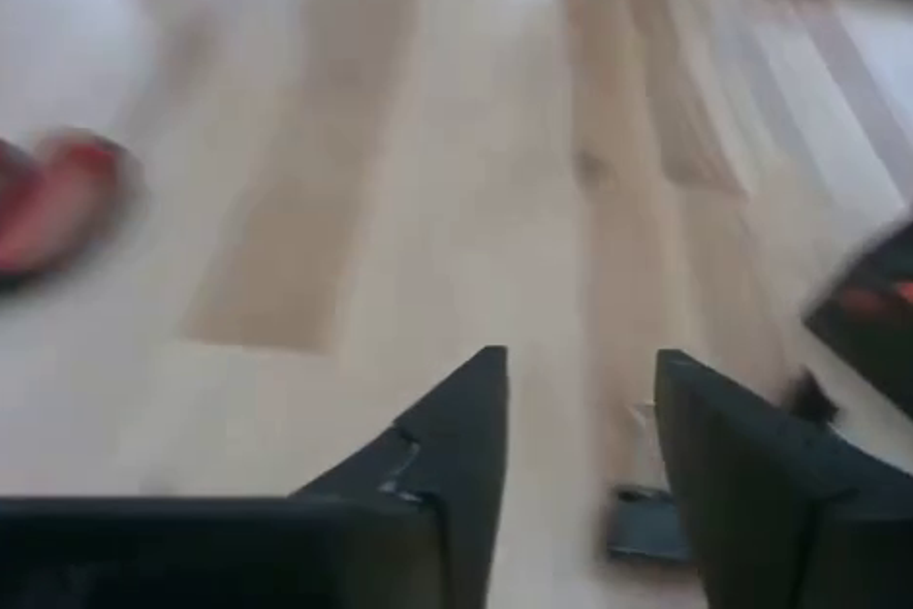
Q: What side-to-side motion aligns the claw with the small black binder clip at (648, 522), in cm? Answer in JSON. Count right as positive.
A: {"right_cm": 2.5}
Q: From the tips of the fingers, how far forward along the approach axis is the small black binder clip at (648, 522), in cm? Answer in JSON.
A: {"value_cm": 4.5}
